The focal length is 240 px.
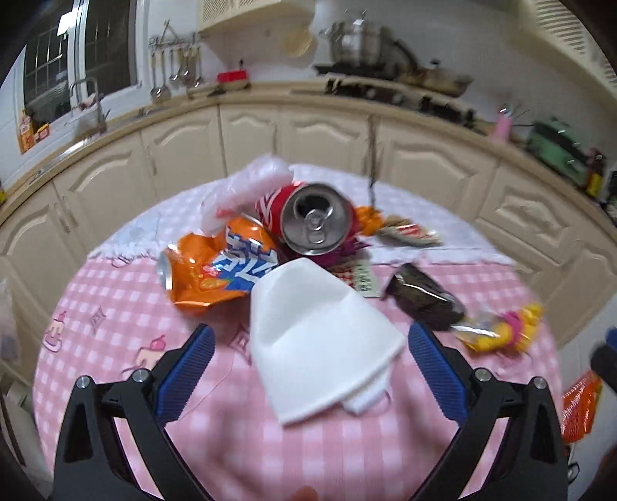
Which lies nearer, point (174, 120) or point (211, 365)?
point (211, 365)

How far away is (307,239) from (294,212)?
21 mm

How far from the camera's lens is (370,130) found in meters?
0.691

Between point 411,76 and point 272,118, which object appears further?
point 272,118

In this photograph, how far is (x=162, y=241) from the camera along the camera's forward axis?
236 millimetres

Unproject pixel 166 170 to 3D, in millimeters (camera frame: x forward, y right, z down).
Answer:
(883, -659, -399)

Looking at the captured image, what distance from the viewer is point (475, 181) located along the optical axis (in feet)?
1.914

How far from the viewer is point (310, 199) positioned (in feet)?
0.543

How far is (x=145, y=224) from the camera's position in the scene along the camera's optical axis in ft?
0.861

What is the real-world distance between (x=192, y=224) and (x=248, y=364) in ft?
0.622

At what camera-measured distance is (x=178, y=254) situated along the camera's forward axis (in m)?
0.174

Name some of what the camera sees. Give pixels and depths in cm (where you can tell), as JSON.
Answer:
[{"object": "dark brown wrapper", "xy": [424, 297], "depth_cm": 17.0}, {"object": "crumpled clear plastic bag", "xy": [247, 185]}, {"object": "small striped snack packet", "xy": [409, 231], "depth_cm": 23.7}, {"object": "pink checked tablecloth", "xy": [116, 308], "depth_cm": 16.8}, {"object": "crushed orange soda can", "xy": [208, 270], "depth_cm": 17.8}, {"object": "folded white paper napkin", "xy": [316, 343], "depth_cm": 13.4}]

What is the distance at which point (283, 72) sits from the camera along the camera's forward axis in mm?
1197

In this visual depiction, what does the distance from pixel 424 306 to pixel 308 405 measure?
11.5 cm

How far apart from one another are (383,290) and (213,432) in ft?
0.564

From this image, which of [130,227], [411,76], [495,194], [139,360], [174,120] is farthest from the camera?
[174,120]

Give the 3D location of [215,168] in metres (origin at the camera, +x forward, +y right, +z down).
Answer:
(1.139, -0.509, -0.479)

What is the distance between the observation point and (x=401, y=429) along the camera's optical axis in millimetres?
114
